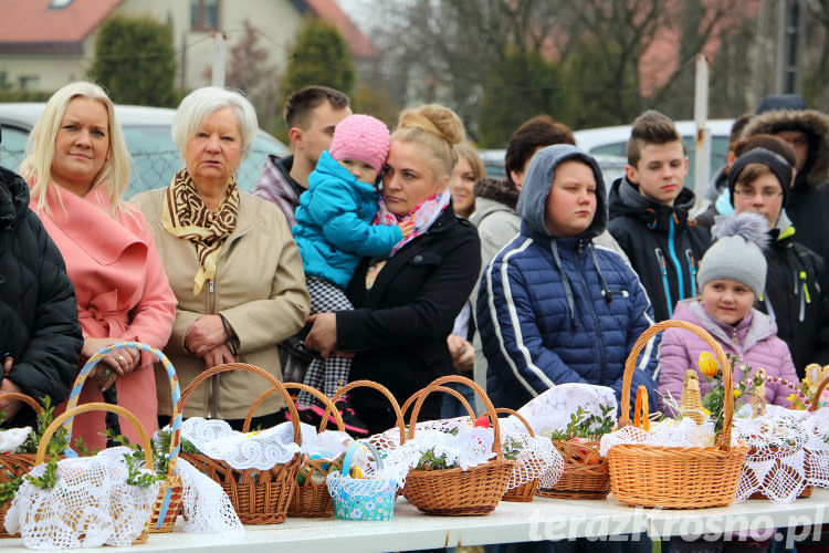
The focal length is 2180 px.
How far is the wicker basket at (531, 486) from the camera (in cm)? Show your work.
Endpoints: (520, 414), (510, 501)
Real size ≈ 24.9 cm
Size in pixels = √((520 − 510)² + (501 − 414)²) = 88 px
Distance = focal length × real size / size in pixels = 2180 × 24.9 / 88 = 616.8 cm
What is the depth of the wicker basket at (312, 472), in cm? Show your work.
Endpoints: (314, 389), (315, 518)
Real size ≈ 33.5 cm
Size in pixels = √((315 − 314)² + (518 − 389)²) = 129 px
Distance = focal length × real size / size in pixels = 2180 × 33.5 / 129 = 566.1 cm
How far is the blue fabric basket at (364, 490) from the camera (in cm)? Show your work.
Endpoints: (362, 440), (362, 521)
Real size ≈ 20.3 cm
Size in pixels = 521 − 440 = 81 px
Distance = focal length × real size / size in pixels = 2180 × 20.3 / 81 = 546.3 cm
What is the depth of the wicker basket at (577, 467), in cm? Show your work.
Endpoints: (538, 491), (610, 491)
Real size ≈ 21.1 cm
Size in pixels = 610 − 538 = 72 px
Distance = focal length × real size / size in pixels = 2180 × 21.1 / 72 = 638.9 cm
